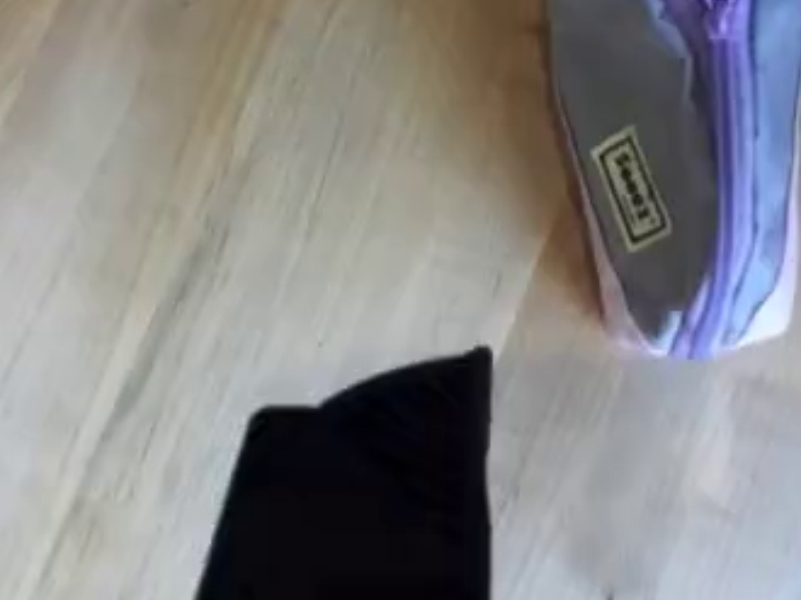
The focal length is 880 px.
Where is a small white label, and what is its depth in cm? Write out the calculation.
Location: (617, 154)
Opposite edges: (609, 137), (651, 240)
Apparent size = √((651 − 609)² + (240 − 137)²) = 111 px
Actual size ≈ 4.0 cm
Depth = focal length × actual size ÷ apparent size = 880 × 4.0 ÷ 111 = 31.7 cm
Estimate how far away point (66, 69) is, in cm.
37.1
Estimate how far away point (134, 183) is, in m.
0.366
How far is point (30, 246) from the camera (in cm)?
36.5
